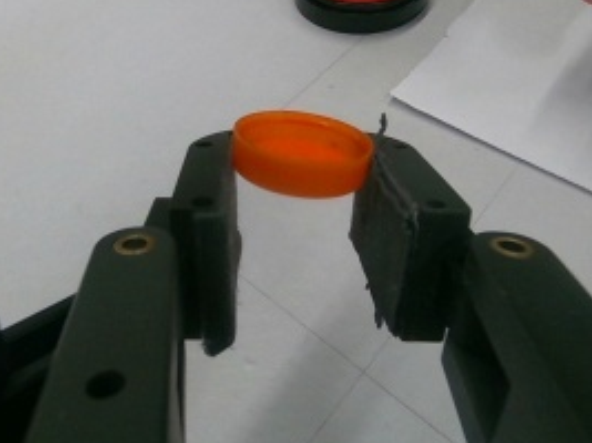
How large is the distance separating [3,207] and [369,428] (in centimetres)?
15.9

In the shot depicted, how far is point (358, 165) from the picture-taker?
103 millimetres

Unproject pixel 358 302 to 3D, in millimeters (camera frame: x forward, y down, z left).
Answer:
(160, 27, -20)

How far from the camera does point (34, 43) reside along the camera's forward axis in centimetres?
24.2

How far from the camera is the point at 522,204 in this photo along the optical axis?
17.8 centimetres

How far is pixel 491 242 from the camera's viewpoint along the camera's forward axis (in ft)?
0.272

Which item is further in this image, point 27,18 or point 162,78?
point 27,18

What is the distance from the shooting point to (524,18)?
0.234m

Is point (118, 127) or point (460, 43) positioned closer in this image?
point (118, 127)

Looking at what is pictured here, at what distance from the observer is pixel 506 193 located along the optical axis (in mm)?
181

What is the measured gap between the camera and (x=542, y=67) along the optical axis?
0.216 m

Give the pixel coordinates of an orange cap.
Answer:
[302,153]

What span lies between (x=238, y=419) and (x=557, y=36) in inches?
8.46

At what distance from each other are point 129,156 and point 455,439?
15.6cm

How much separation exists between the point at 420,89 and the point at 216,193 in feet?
0.498

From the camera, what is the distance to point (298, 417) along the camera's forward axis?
14.0 centimetres

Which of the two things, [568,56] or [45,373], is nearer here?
[45,373]

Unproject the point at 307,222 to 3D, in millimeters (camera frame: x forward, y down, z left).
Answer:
(177, 0, -4)
